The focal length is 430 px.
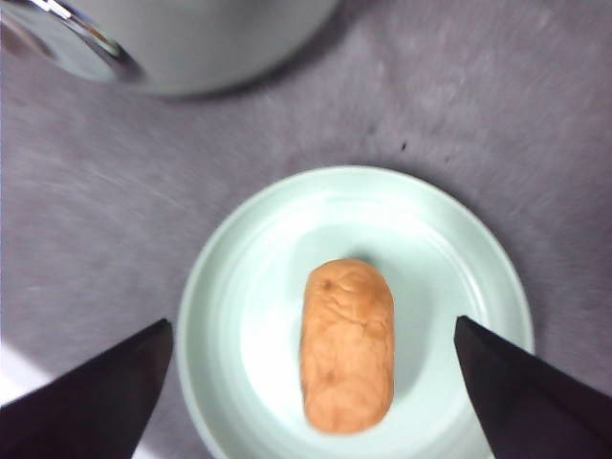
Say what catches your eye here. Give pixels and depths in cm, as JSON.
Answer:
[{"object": "potato", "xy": [346, 345], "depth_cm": 21.6}]

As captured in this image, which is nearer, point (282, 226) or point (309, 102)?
point (282, 226)

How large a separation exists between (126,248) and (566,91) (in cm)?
30.8

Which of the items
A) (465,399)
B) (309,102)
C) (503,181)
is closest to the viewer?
(465,399)

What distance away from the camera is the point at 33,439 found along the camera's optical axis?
0.227ft

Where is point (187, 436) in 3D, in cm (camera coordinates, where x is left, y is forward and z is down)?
(8.0, 27.7, 13.3)

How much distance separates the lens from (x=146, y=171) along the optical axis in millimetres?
312

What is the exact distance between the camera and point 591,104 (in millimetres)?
269

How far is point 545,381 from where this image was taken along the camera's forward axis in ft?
0.29

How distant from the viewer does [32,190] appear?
0.33 metres

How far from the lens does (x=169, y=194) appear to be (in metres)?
0.31

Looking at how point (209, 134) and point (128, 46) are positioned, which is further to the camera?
point (209, 134)

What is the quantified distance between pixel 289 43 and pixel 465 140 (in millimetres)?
127

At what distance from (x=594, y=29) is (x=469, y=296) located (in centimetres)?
19.0

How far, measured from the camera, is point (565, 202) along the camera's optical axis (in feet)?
0.86

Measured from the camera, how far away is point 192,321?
0.873 ft

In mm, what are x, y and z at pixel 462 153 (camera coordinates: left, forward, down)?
(-94, 277, -48)

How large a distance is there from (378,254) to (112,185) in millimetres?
198
